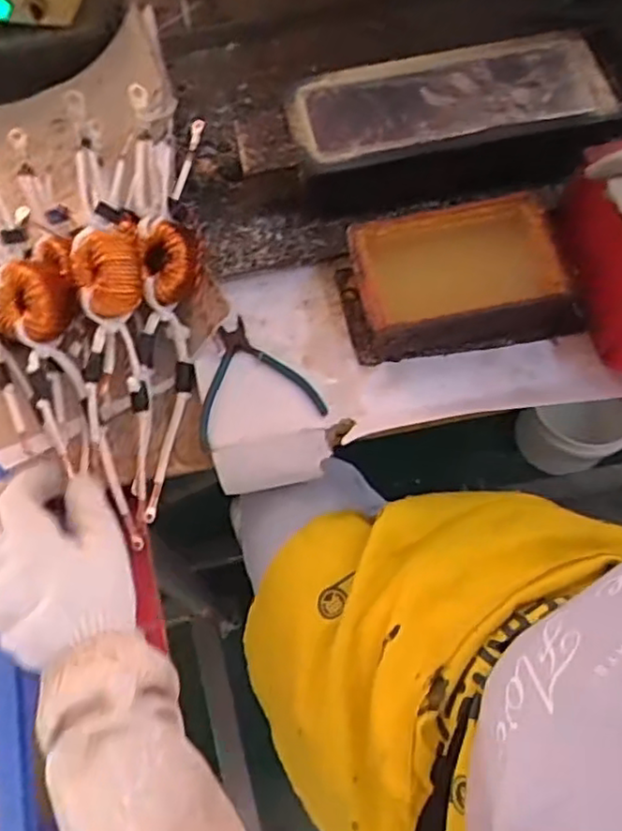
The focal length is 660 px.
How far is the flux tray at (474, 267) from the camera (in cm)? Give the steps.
Edge pixels: (341, 300), (561, 259)
Actual span parallel to the image plane ≈ 22.7 cm
Apparent span = √((561 - 341)² + (300 - 259)²) = 224 px
Distance from the camera = focal length · actual span / apparent span = 660 · 22.7 / 224 = 66.9 cm
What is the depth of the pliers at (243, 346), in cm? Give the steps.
Edge pixels: (219, 327), (327, 415)
Actual span parallel to the image plane ≈ 14.2 cm
Apparent span = √((327 - 219)² + (415 - 327)²) = 139 px
Distance from the camera = focal length · actual span / apparent span = 660 · 14.2 / 139 = 67.4 cm
